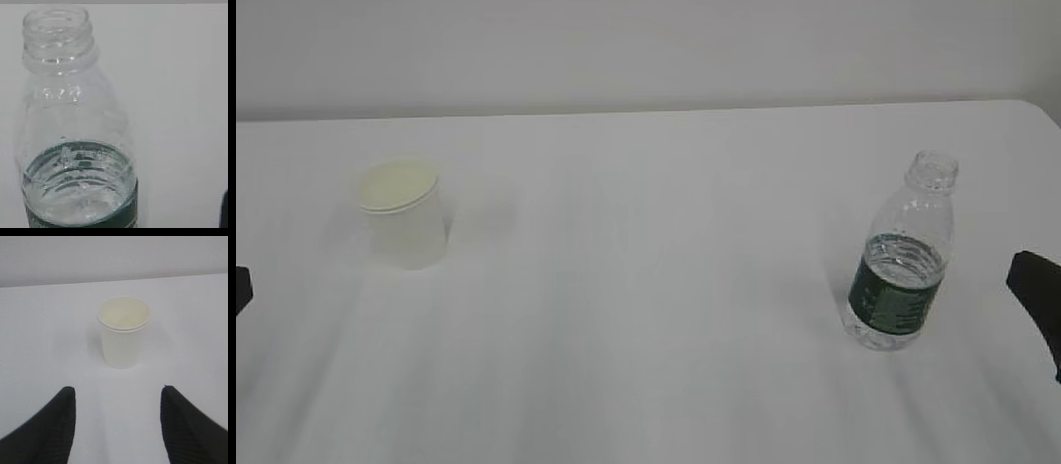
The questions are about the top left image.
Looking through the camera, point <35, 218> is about 9.7 inches away.
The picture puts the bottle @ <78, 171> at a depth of 9.2 inches.
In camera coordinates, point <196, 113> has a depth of 16.6 inches.
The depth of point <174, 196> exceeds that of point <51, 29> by 5.4 inches.
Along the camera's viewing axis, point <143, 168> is 14.8 inches out.
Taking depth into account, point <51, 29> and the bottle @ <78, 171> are 2.6 inches apart.
